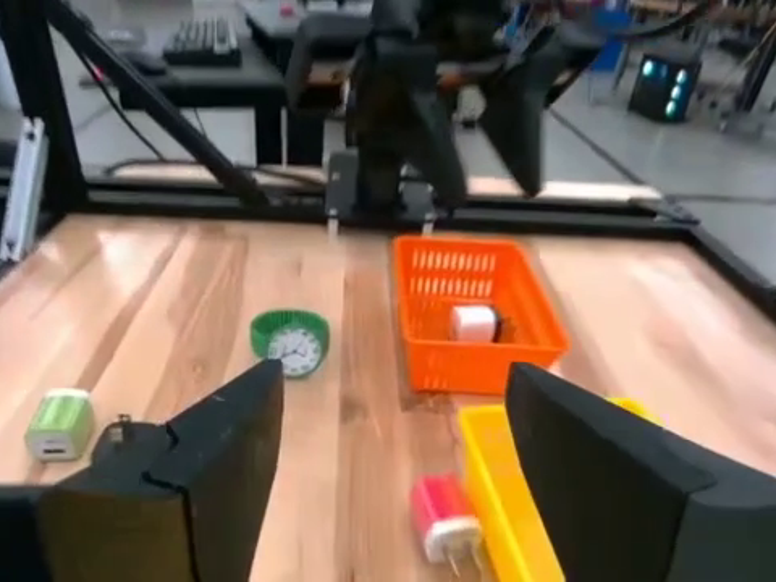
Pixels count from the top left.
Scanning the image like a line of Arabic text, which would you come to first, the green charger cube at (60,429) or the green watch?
The green watch
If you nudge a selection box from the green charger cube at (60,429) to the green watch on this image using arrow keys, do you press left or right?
Right
